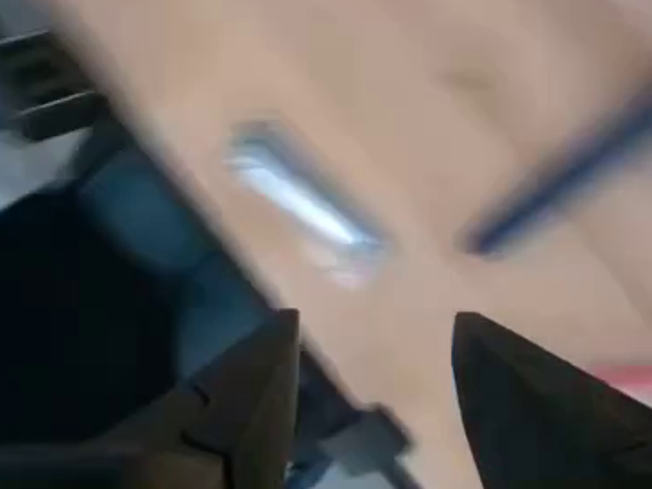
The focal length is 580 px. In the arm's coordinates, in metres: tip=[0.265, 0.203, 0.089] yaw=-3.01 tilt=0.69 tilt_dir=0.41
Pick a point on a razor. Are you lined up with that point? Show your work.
Razor: pixel (606, 140)
Going straight down, the gripper lands at: (563, 172)
Gap right in the image: about 0.010 m
Gap up in the image: about 0.012 m
Image right, in the arm's axes = (cos(yaw), sin(yaw)) = (cos(-3.01), sin(-3.01)) = (-0.991, -0.131)
Image up, in the arm's axes = (-sin(yaw), cos(yaw)) = (0.131, -0.991)
Move = gap right * image right + gap up * image up = 0.010 * (-0.991, -0.131) + 0.012 * (0.131, -0.991) = (-0.008, -0.013) m
Target = tip + move = (0.265, 0.203) + (-0.008, -0.013) = (0.257, 0.190) m
Distance to move = sqrt((-0.008)^2 + (-0.013)^2) = 0.015 m
Lined up (within 0.02 m)? 0.015 < 0.02, so yes
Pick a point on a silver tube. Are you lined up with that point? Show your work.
Silver tube: pixel (300, 214)
Going straight down, the gripper lands at: (563, 172)
Gap right in the image: about -0.100 m
Gap up in the image: about -0.046 m
Image right, in the arm's axes = (cos(yaw), sin(yaw)) = (cos(-3.01), sin(-3.01)) = (-0.991, -0.131)
Image up, in the arm's axes = (-sin(yaw), cos(yaw)) = (0.131, -0.991)
Move = gap right * image right + gap up * image up = -0.100 * (-0.991, -0.131) + (-0.046) * (0.131, -0.991) = (0.093, 0.059) m
Target = tip + move = (0.265, 0.203) + (0.093, 0.059) = (0.358, 0.262) m
Distance to move = sqrt(0.093^2 + 0.059^2) = 0.110 m
Lined up (within 0.02 m)? 0.110 >= 0.02, so no
